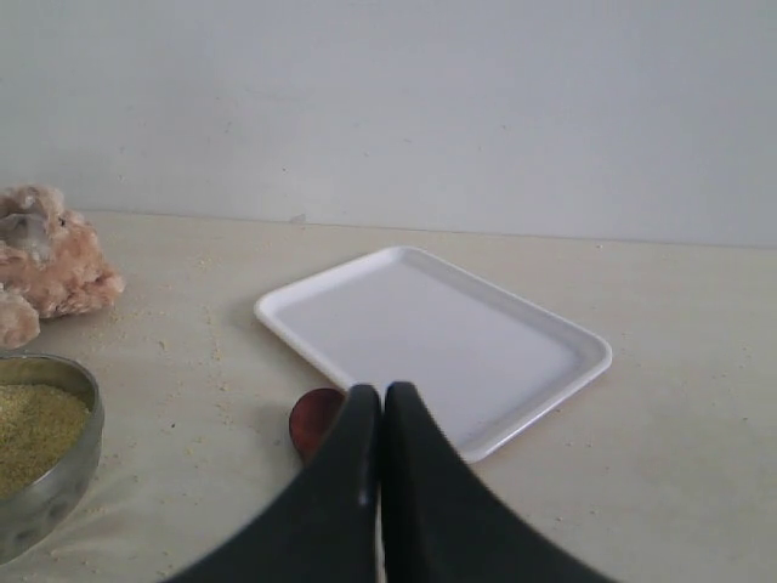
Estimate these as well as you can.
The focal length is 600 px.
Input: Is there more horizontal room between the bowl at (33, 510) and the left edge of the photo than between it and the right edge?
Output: no
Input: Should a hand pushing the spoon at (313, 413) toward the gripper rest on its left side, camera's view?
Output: yes
